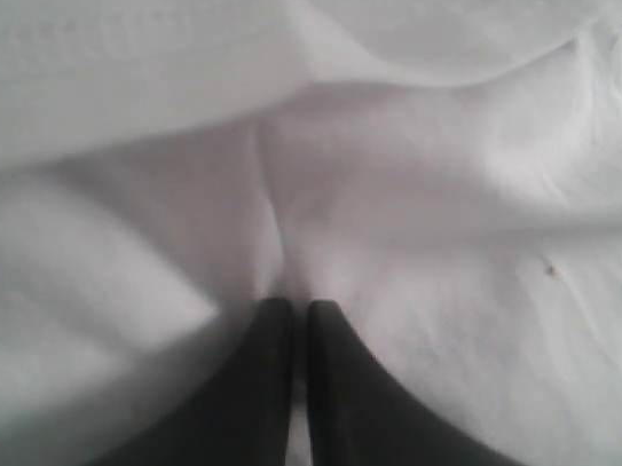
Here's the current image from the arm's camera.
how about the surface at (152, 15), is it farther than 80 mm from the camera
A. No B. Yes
B
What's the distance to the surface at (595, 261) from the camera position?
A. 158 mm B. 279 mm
A
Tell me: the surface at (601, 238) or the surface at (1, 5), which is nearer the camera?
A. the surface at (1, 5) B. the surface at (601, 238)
A
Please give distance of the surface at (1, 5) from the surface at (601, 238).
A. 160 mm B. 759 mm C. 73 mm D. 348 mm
A
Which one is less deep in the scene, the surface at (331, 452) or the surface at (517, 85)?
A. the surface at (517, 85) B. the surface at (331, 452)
B
